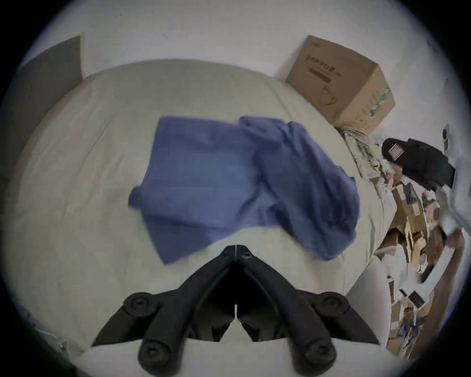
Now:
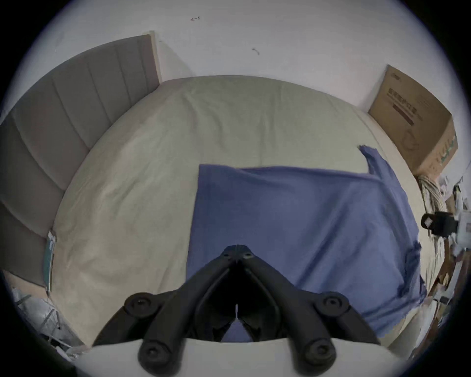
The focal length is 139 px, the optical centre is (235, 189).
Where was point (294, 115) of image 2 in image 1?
[174, 79]
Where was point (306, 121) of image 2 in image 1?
[182, 81]
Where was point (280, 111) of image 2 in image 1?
[161, 78]
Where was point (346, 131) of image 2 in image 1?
[232, 85]
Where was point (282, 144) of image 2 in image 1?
[142, 97]
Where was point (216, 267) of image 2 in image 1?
on the gripper
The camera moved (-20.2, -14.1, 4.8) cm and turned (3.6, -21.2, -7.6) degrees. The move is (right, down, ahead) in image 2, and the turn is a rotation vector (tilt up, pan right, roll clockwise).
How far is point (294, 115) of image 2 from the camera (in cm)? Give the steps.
Same point in image 1: (174, 79)
Lens distortion: too large to triangulate
Depth by eye ≈ 37.5 cm
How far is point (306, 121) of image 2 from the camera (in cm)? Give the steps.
Same point in image 1: (182, 81)
Lens distortion: too large to triangulate
Depth by eye ≈ 36.1 cm
